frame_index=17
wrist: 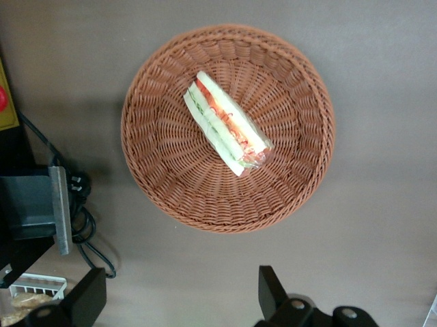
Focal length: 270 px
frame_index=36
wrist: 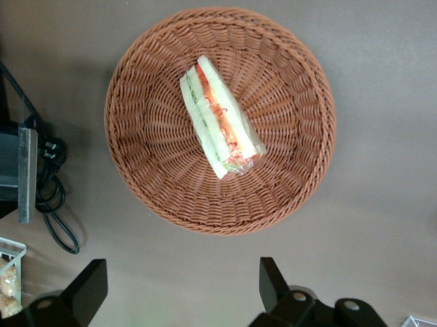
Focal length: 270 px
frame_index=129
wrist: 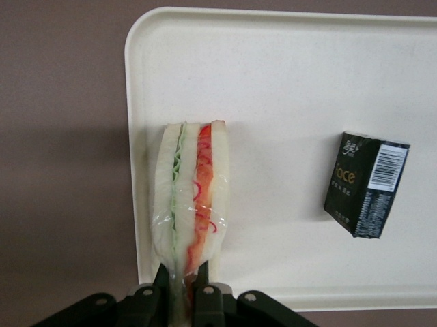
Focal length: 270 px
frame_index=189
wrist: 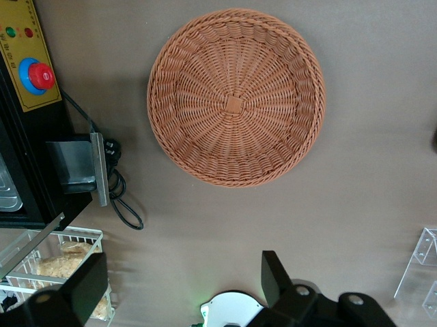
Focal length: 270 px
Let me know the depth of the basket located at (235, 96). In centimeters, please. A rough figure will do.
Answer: Approx. 47 cm.
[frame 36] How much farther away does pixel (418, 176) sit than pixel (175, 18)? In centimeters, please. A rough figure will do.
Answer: Approx. 9 cm.
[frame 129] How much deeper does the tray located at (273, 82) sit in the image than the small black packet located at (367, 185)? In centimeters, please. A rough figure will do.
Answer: Approx. 3 cm.
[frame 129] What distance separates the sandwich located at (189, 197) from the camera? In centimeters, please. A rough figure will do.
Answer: Approx. 15 cm.
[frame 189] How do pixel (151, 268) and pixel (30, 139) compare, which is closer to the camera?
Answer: Pixel (30, 139).
